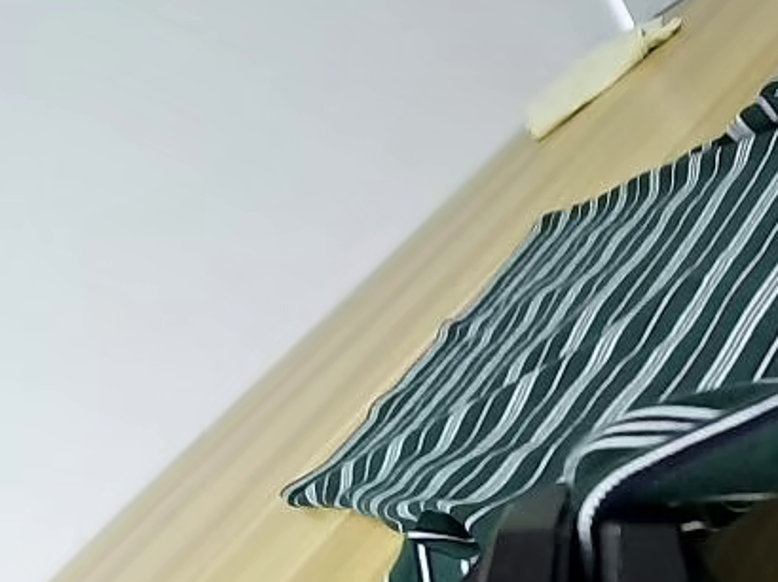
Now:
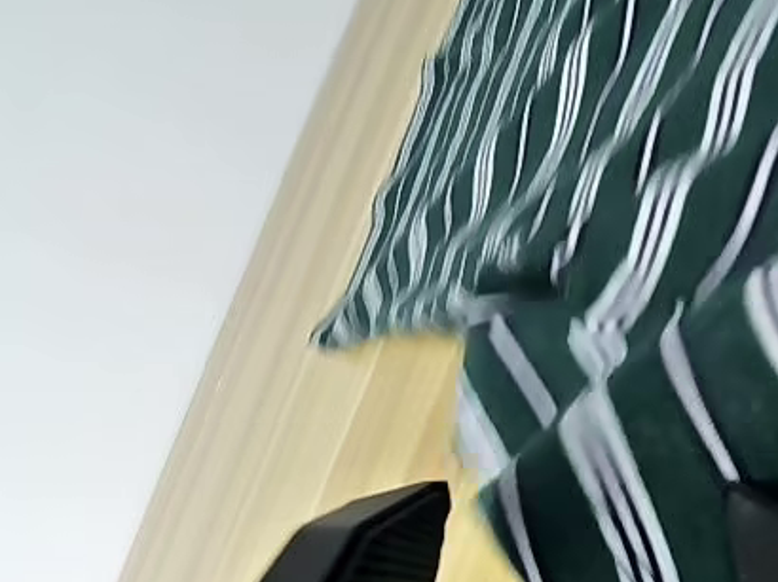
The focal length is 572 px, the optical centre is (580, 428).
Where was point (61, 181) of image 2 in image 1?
[96, 321]
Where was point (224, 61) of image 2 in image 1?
[279, 270]
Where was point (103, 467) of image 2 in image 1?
out of view
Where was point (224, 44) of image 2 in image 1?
[284, 259]
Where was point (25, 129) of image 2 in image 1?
[86, 275]
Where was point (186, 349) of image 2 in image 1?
[134, 482]
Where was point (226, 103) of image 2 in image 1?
[267, 299]
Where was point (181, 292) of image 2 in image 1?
[154, 432]
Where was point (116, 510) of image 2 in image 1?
out of view
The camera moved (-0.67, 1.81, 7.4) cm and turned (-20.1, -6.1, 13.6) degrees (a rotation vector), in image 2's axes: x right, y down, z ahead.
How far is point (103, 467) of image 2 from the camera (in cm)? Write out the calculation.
Same point in image 1: out of view, so can't triangulate
Depth by eye ≈ 56.1 cm
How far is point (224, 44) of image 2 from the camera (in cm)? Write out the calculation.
Same point in image 1: (284, 259)
Lens distortion: small
Without the rotation = (284, 259) rotated by (20.1, 6.1, -13.6) degrees = (259, 107)
Disparity in y = 107 - 44 = 63 px
Pixels from centre = 107 - 428 = -321 px
Depth = (focal length * move down - pixels from centre * move ahead) / disparity = (572 * 1.81 - (-321) * 7.4) / 63 = (1035.32 - (-2375.4)) / 63 = 3410.72 / 63 = 54.1 cm
